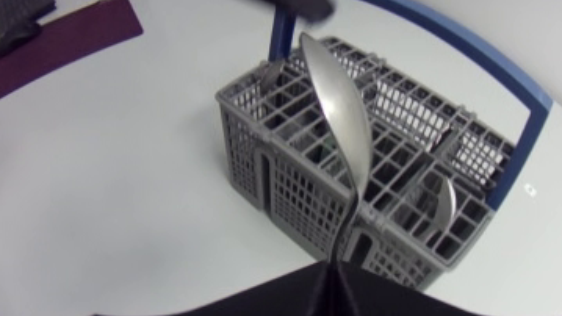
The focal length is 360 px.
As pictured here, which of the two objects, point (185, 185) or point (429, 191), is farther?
point (185, 185)

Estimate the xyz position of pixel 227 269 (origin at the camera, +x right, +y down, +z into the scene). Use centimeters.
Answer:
(-5.0, 10.0, 31.1)

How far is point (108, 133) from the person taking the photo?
0.421 m

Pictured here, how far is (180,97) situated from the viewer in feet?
1.530

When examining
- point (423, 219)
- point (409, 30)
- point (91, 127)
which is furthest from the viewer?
point (409, 30)

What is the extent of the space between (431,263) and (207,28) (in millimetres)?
542

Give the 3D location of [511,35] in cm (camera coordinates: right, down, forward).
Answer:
(43.7, -25.0, 56.0)

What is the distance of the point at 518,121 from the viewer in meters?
0.464

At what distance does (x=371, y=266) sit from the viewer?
0.253 metres

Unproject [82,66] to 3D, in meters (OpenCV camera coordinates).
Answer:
(-0.342, -0.155, 0.524)

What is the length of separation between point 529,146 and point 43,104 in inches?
23.69

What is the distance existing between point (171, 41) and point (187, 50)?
4.7 centimetres

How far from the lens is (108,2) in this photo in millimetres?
686

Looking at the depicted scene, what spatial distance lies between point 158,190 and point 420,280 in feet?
0.899

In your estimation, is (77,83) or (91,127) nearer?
(91,127)

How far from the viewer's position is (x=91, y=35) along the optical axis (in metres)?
0.590

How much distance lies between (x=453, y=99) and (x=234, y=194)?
35.1 centimetres

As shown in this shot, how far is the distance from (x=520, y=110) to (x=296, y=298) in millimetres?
576

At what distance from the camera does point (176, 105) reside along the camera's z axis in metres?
0.455

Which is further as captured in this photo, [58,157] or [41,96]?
[41,96]

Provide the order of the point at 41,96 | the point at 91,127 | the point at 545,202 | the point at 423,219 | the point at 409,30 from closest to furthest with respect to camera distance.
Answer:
the point at 423,219, the point at 545,202, the point at 91,127, the point at 41,96, the point at 409,30

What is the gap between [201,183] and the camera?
37.3 cm

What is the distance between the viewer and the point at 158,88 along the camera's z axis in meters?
0.479
